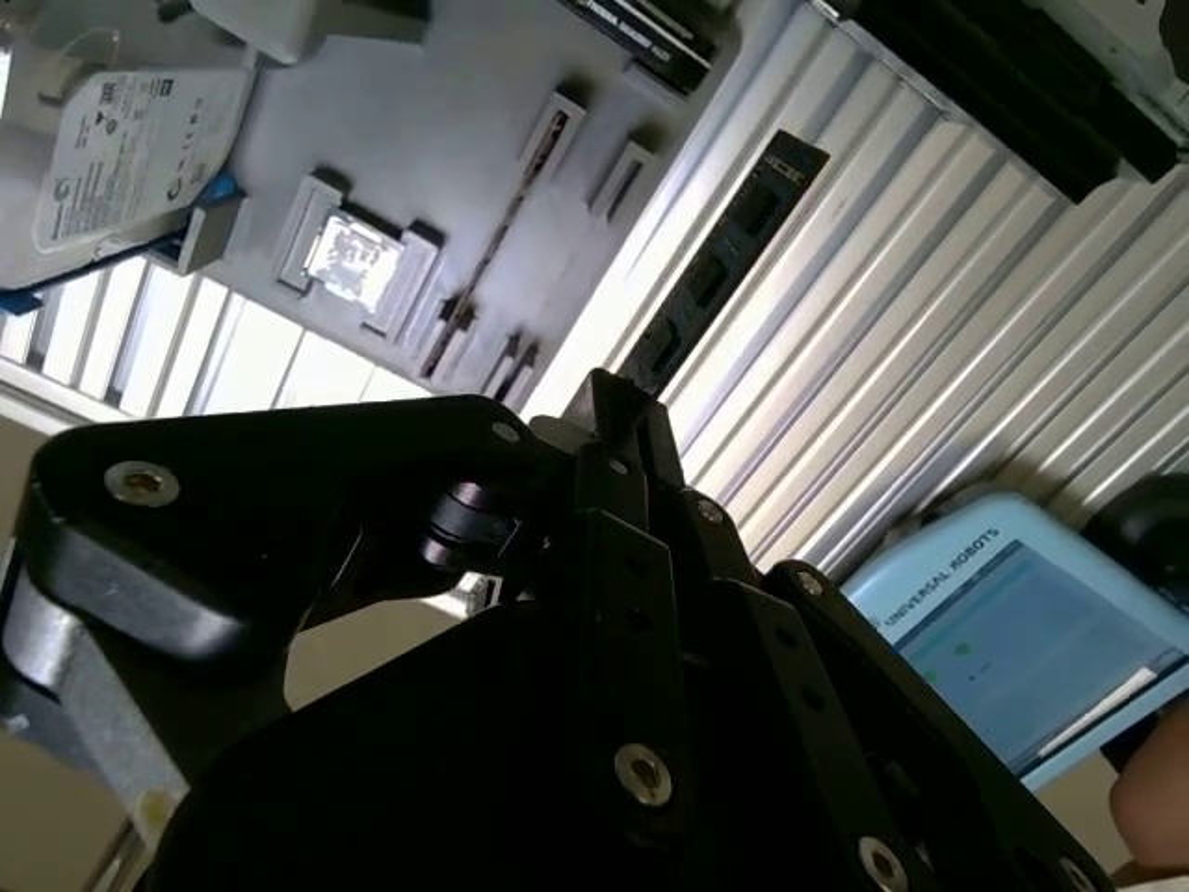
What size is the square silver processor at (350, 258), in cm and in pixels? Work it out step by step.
True size ≈ 3.8 cm
Edges: (315, 240), (391, 280)
Apparent size = √((391 − 315)² + (280 − 240)²) = 86 px
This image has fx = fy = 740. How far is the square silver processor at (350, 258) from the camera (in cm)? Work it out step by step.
Depth = focal length × true size / apparent size = 740 × 3.8 / 86 = 32.7 cm
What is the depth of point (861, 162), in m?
0.332
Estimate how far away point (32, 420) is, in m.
0.393
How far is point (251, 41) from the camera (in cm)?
18.6
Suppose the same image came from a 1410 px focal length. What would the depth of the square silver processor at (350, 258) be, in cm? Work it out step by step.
Depth = focal length × true size / apparent size = 1410 × 3.8 / 86 = 62.3 cm
